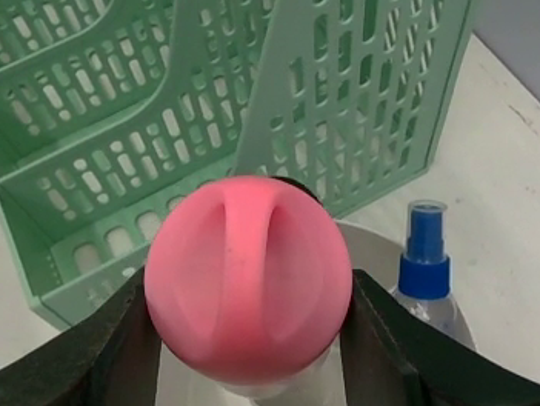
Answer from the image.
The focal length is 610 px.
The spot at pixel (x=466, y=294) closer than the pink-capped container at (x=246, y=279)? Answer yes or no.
no
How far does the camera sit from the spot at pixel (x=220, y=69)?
35.9 centimetres or so.
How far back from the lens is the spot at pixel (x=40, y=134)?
About 43.4 centimetres.
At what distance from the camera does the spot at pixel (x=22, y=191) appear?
The depth is 35.0 centimetres.
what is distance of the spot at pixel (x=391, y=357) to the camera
Estimated at 9.0 centimetres.
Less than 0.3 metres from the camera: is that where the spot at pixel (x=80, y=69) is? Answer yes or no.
no
